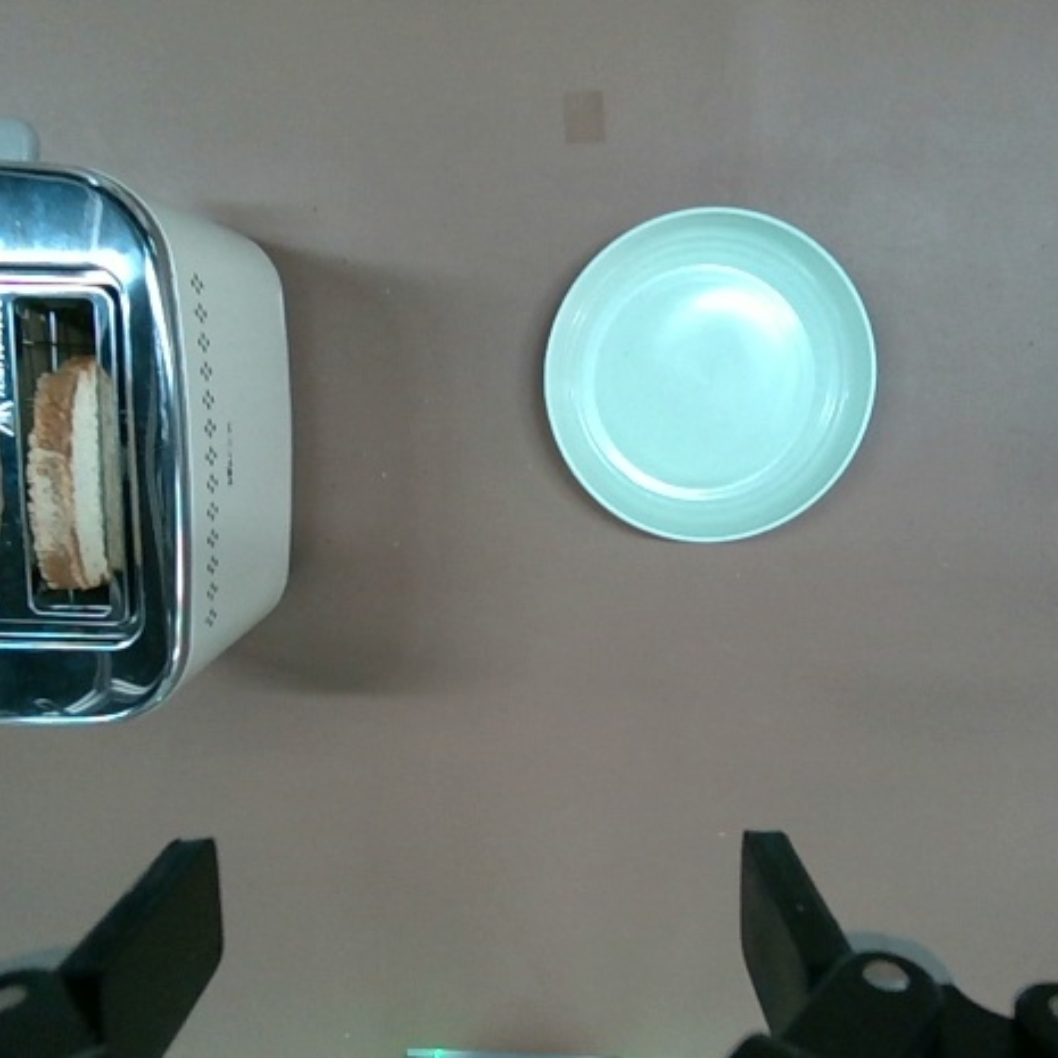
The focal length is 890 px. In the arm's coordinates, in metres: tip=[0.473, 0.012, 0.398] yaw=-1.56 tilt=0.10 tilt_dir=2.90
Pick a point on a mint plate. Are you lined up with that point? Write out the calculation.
Mint plate: pixel (711, 374)
Where the gripper would land: (541, 502)
Offset right in the image ~ 0.106 m
Offset up in the image ~ 0.080 m
Image right, in the arm's axes = (cos(yaw), sin(yaw)) = (cos(-1.56), sin(-1.56)) = (0.011, -1.000)
Image up, in the arm's axes = (-sin(yaw), cos(yaw)) = (1.000, 0.011)
Move = offset right * image right + offset up * image up = 0.106 * (0.011, -1.000) + 0.080 * (1.000, 0.011) = (0.081, -0.105) m
New position = tip + move = (0.473, 0.012) + (0.081, -0.105) = (0.554, -0.093) m
Length of the move = sqrt(0.081**2 + (-0.105)**2) = 0.133 m
Lined up (within 0.02 m)? 0.133 >= 0.02, so no
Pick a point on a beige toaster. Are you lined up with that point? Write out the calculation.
Beige toaster: pixel (217, 456)
Where the gripper would land: (541, 502)
Offset right in the image ~ -0.150 m
Offset up in the image ~ 0.049 m
Image right, in the arm's axes = (cos(yaw), sin(yaw)) = (cos(-1.56), sin(-1.56)) = (0.011, -1.000)
Image up, in the arm's axes = (-sin(yaw), cos(yaw)) = (1.000, 0.011)
Move = offset right * image right + offset up * image up = -0.150 * (0.011, -1.000) + 0.049 * (1.000, 0.011) = (0.047, 0.151) m
New position = tip + move = (0.473, 0.012) + (0.047, 0.151) = (0.520, 0.163) m
Length of the move = sqrt(0.047**2 + 0.151**2) = 0.158 m
Lined up (within 0.02 m)? 0.158 >= 0.02, so no
